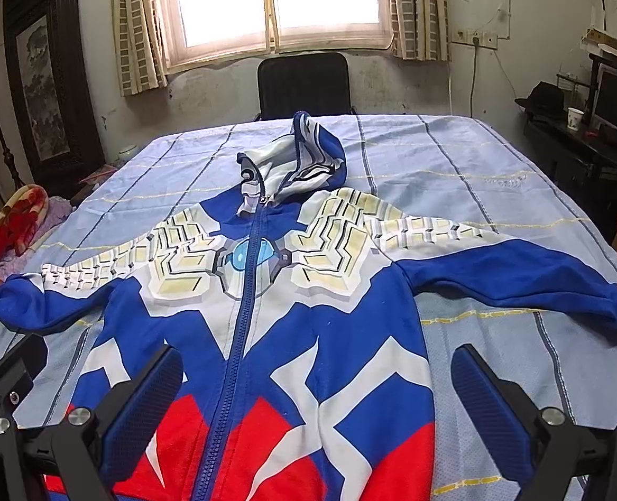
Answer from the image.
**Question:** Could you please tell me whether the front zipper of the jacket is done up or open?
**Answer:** The jacket's front zipper is done up.

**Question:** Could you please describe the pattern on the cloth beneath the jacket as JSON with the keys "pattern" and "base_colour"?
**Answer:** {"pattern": "striped", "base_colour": "light blue"}

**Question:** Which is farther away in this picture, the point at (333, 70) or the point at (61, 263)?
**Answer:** the point at (333, 70)

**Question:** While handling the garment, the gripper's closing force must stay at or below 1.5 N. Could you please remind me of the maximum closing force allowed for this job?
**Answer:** 1.5 N

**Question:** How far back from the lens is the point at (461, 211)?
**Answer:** 41.9 cm

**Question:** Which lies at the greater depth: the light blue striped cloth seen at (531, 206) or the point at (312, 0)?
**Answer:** the point at (312, 0)

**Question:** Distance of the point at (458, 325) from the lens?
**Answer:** 27.0 cm

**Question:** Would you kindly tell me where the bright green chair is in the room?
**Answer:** The chair is black rather than bright green, and it stands at the far end in front of the window.

